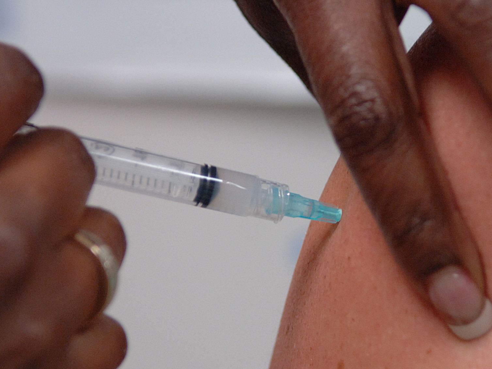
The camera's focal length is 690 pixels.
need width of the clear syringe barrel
0.3 inches.

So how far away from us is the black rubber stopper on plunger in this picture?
5.7 inches.

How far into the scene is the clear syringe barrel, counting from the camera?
5.7 inches.

